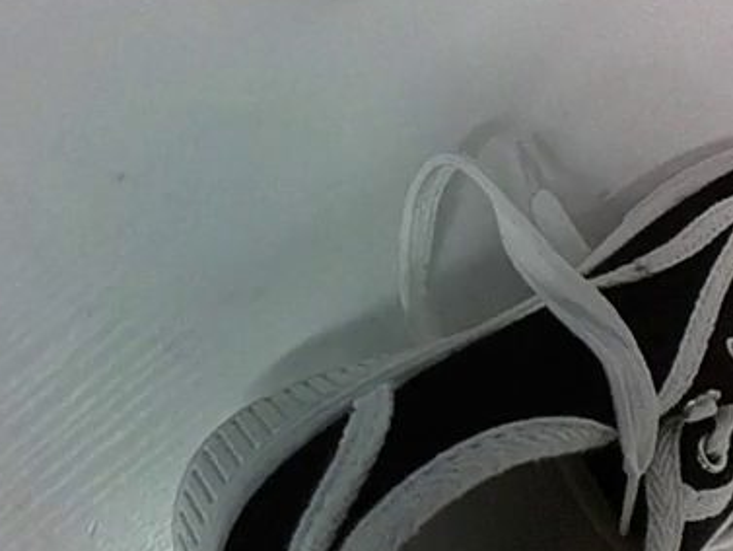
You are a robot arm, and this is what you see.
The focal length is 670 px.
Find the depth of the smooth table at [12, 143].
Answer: 208 mm
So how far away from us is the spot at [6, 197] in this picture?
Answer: 205 mm
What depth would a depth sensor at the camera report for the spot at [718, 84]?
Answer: 222 mm
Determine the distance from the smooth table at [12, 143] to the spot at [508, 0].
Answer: 180 mm
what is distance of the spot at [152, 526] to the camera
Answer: 193 mm
